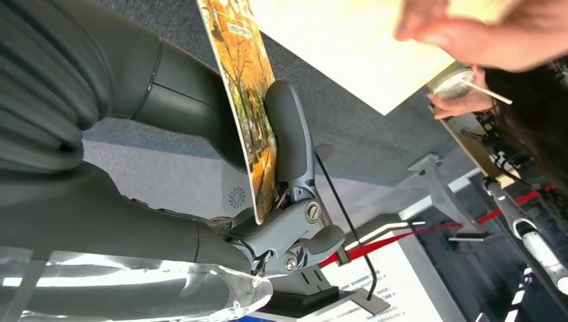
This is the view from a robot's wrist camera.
- Please tell me the depth of pixel (312, 117) as seen from the camera. Answer in meters. Digits only.
= 1.98
- Which lies at the greater depth: pixel (492, 13) or pixel (508, 168)?
= pixel (508, 168)
- Please give distance of pixel (312, 117) from pixel (508, 168). Answer in meters. Digits only.
= 1.23
